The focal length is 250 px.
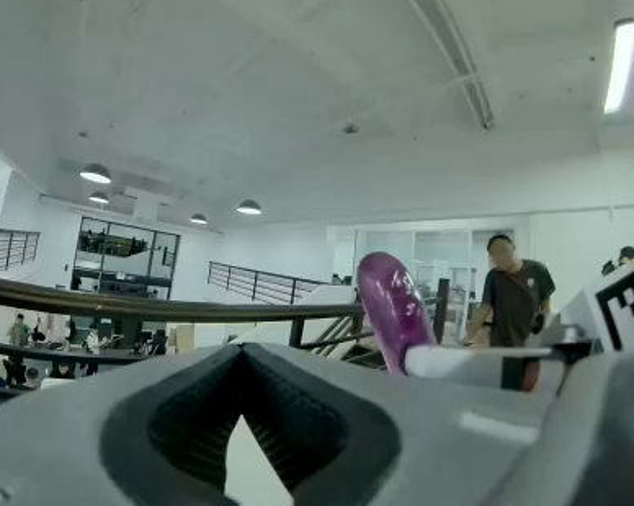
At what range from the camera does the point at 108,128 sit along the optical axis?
9.065 ft

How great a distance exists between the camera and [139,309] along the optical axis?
706 mm

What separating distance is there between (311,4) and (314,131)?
2112 millimetres

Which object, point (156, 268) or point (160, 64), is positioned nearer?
point (160, 64)

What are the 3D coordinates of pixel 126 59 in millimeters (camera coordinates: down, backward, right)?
(-2267, -1755, -2041)

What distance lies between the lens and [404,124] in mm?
3664

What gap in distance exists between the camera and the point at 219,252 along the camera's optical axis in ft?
23.039

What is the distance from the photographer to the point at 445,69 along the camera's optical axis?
2.560 metres

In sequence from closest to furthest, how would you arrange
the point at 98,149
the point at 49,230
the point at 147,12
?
the point at 147,12 → the point at 98,149 → the point at 49,230

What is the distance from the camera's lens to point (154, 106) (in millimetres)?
2695

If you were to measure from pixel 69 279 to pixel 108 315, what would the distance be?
6.750 meters

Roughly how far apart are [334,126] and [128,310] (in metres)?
3.875

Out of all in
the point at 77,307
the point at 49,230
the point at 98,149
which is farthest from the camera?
the point at 49,230

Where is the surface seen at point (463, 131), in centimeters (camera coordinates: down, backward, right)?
(-190.4, -376.7, 251.6)

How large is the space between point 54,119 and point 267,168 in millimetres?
4087

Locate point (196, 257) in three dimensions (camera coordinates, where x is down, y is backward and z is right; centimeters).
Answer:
(17.4, -688.4, -360.7)

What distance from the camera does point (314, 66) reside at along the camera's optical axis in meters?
2.537

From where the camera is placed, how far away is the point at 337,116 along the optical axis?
3.492m

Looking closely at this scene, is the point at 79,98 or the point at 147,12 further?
the point at 79,98

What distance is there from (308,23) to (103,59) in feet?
7.807

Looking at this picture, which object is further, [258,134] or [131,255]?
[131,255]

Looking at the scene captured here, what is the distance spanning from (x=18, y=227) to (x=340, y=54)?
6654mm

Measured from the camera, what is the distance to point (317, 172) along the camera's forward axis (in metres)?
5.041
